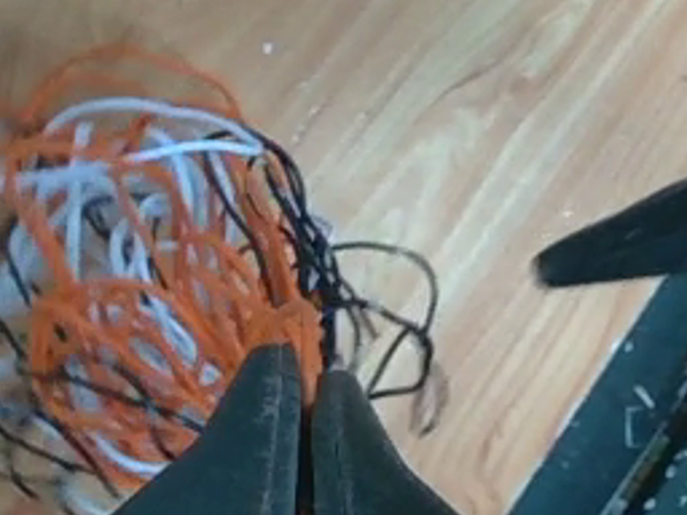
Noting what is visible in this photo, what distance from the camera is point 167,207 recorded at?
27.4 centimetres

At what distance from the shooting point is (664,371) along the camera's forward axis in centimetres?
37.2

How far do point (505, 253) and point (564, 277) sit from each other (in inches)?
7.94

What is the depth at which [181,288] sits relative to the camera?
0.895ft

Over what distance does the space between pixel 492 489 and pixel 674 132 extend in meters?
0.123

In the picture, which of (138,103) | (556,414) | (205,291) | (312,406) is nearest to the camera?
(312,406)

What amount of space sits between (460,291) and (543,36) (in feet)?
0.263

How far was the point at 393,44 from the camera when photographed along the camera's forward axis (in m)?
0.331

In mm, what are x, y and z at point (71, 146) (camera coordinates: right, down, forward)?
(-67, -27, 283)

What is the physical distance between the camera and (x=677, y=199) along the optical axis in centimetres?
12.9

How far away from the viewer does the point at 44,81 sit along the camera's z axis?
302 mm

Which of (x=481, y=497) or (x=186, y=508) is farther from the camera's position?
(x=481, y=497)

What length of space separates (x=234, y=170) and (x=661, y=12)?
155 millimetres

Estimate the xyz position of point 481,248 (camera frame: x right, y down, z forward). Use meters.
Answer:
(0.040, -0.003, 0.341)

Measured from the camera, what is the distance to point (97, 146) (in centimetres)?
27.7

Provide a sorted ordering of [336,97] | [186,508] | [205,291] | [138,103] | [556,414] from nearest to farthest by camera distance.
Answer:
[186,508] < [205,291] < [138,103] < [336,97] < [556,414]

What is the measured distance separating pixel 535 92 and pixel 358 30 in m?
0.057

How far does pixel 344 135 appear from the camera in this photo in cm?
32.7

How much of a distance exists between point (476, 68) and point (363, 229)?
0.059 meters

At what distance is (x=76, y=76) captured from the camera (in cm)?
30.4

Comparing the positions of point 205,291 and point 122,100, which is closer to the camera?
point 205,291

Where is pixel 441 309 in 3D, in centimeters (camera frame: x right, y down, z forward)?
(2.8, 1.5, 33.7)
